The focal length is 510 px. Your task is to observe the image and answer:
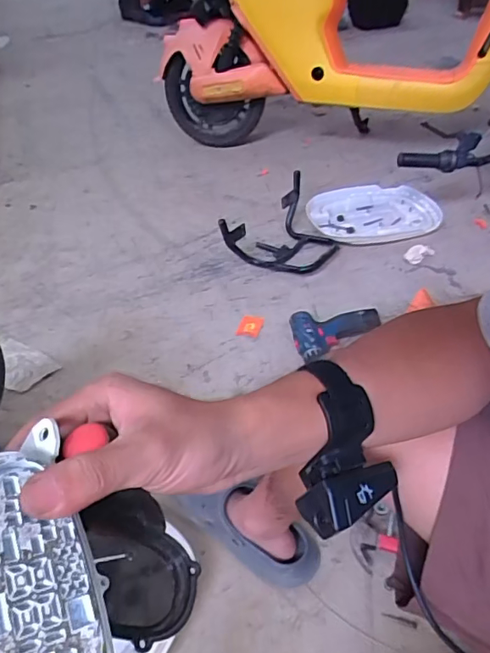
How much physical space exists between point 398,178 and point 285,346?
0.862 metres

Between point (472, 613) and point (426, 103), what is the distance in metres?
1.552

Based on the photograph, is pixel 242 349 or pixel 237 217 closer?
pixel 242 349

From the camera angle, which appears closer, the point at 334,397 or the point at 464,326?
the point at 334,397

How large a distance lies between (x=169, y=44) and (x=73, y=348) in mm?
1431

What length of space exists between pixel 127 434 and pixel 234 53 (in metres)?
1.866

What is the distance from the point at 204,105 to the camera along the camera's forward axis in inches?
75.31

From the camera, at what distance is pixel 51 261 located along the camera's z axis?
140.3 centimetres

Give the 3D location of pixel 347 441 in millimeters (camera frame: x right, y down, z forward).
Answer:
(65, 73, 324)

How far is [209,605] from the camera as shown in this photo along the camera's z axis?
70.0 cm

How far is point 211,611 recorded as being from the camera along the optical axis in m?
0.694

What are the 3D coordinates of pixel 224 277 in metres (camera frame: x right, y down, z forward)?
(-0.053, -0.125, 1.297)

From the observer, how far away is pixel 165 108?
231.1 cm

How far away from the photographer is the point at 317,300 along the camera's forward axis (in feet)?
3.939

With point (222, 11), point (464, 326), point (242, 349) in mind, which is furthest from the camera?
point (222, 11)

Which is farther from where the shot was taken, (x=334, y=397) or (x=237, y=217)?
(x=237, y=217)

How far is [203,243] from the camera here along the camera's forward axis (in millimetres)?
1439

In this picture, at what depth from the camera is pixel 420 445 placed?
0.380 m

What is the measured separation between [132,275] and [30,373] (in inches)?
15.12

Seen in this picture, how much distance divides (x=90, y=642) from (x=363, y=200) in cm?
150.3

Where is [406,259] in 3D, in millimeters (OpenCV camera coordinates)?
(413, -173, 1299)

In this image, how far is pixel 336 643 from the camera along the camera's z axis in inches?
26.07

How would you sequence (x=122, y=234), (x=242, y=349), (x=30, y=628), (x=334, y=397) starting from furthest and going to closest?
1. (x=122, y=234)
2. (x=242, y=349)
3. (x=334, y=397)
4. (x=30, y=628)
